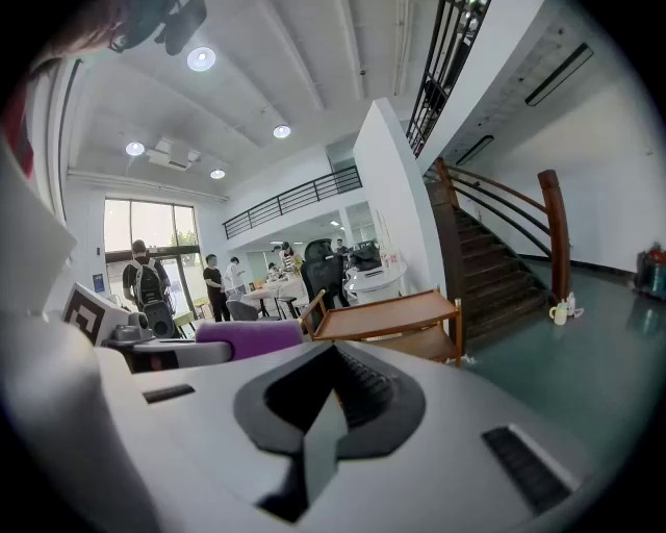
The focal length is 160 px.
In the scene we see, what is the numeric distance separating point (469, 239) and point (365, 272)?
5.225 feet

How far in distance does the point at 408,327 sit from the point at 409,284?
3.557ft

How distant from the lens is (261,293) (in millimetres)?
1847

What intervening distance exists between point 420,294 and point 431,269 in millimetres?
242

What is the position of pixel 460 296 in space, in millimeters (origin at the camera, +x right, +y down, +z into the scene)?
(804, 198, 830)

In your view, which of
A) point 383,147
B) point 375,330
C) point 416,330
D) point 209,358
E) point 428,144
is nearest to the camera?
point 209,358

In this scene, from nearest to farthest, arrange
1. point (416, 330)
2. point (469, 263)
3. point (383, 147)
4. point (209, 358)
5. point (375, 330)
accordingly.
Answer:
point (209, 358), point (375, 330), point (416, 330), point (383, 147), point (469, 263)

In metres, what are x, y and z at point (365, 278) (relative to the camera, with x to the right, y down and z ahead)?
(0.243, 0.103, 1.181)

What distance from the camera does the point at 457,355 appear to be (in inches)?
19.42

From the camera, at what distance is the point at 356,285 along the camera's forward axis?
1062mm

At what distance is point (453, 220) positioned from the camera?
31.50 inches

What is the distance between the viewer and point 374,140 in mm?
1282

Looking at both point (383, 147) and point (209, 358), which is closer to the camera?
point (209, 358)

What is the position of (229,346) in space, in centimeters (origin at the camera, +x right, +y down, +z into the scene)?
(-10.8, 8.4, 13.5)

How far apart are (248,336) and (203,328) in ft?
0.167

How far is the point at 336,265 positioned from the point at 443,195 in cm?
95.9

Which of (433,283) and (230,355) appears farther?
(433,283)

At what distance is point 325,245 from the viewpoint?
1249mm

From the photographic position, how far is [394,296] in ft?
3.419

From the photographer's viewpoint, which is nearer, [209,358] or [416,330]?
[209,358]

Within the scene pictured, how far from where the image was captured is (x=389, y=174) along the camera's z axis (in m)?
1.203

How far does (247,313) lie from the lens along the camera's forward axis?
1.454 m

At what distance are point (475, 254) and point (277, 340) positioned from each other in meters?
2.156
